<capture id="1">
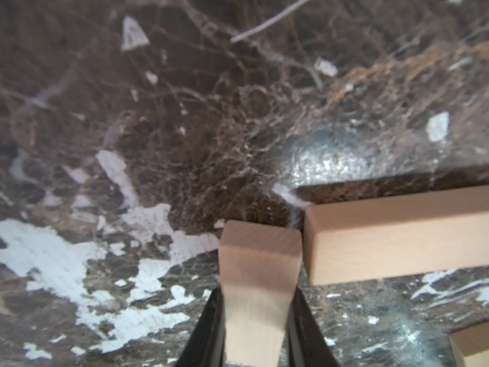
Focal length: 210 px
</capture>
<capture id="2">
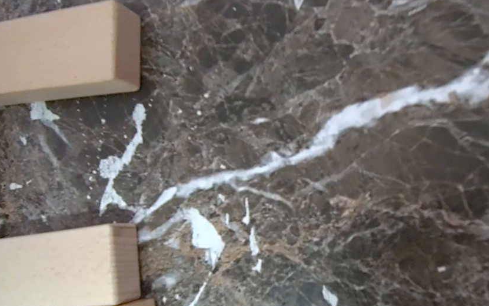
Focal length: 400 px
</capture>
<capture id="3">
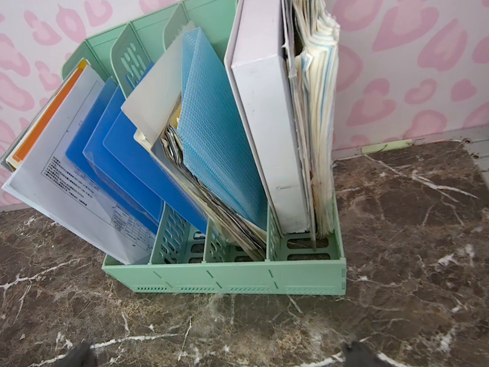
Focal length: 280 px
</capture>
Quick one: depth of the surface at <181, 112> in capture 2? 17.1cm
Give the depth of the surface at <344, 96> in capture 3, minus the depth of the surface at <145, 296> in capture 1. 35.3cm
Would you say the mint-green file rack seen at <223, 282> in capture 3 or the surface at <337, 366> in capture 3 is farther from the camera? the mint-green file rack seen at <223, 282> in capture 3
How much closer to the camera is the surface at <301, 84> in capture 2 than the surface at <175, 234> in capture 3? 28.4cm
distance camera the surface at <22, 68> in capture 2 19.2cm
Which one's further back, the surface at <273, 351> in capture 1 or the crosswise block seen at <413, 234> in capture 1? the surface at <273, 351> in capture 1
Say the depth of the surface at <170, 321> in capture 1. 11.8cm
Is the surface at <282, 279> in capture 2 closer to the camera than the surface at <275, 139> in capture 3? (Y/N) Y
